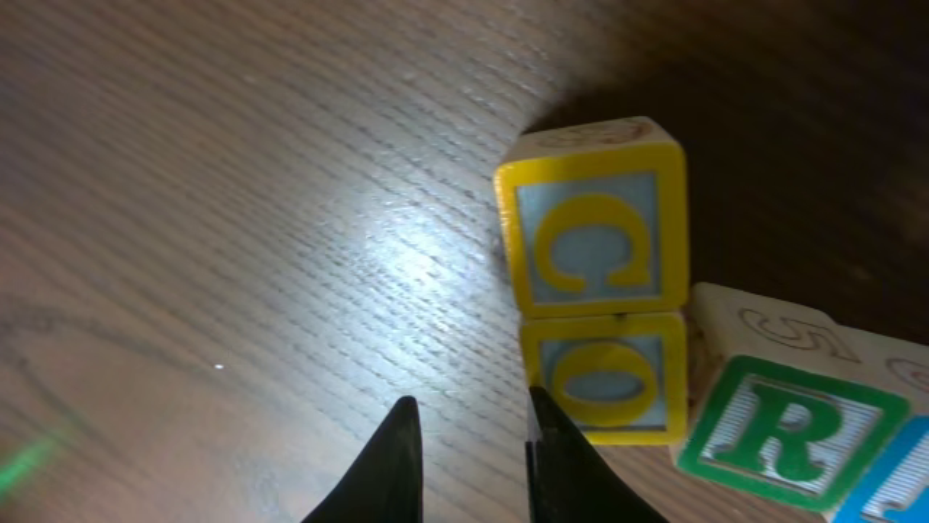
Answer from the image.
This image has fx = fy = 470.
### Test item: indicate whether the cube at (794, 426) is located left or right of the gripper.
right

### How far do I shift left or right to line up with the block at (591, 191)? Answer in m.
right: 0.021 meters

